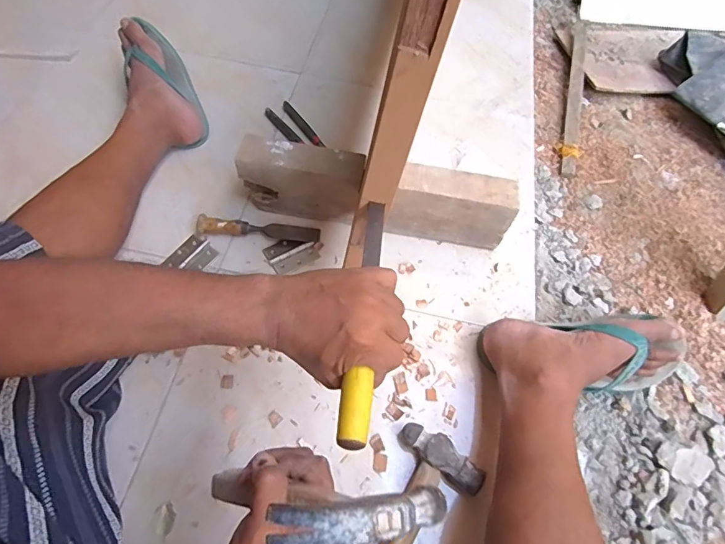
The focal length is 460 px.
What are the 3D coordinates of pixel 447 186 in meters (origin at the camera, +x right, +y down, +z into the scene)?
(0.128, -0.129, 0.698)

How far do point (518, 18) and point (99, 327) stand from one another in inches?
47.22

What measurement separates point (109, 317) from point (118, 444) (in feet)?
1.130

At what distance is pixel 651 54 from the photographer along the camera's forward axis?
1.102m

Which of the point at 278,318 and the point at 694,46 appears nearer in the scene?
the point at 278,318

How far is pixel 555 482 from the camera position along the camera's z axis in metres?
0.492

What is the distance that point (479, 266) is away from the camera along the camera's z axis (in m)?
0.767

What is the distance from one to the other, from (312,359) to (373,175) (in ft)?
0.603

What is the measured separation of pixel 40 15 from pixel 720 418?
4.934 feet

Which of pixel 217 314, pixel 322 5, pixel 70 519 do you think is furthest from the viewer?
pixel 322 5

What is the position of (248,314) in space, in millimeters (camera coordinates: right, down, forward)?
(-91, 34, 364)

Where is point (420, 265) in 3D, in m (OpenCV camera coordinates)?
(0.094, -0.012, 0.757)

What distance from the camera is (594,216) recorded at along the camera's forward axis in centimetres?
87.3

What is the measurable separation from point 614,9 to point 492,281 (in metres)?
0.925

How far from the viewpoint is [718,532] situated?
613 millimetres

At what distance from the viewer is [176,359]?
0.643 meters

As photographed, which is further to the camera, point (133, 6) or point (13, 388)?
point (133, 6)

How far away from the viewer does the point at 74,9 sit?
3.300 ft

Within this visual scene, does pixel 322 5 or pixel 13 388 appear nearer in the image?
pixel 13 388

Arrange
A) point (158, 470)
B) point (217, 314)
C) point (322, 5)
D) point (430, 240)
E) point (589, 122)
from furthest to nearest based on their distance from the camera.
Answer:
point (322, 5)
point (589, 122)
point (430, 240)
point (158, 470)
point (217, 314)

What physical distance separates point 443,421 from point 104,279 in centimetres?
46.9

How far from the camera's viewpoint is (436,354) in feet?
2.245

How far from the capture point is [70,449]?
48.2cm
